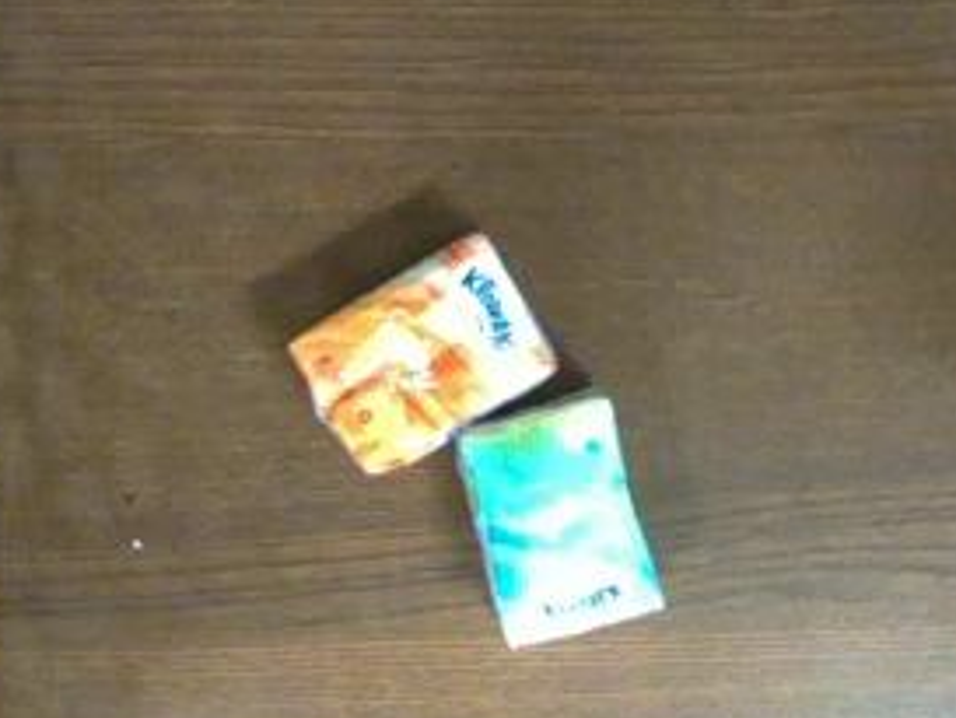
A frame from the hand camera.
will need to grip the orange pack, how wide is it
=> Roughly 53 millimetres.
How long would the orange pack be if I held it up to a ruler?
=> I'd say 75 millimetres.
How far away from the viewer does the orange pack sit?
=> That's 372 millimetres.
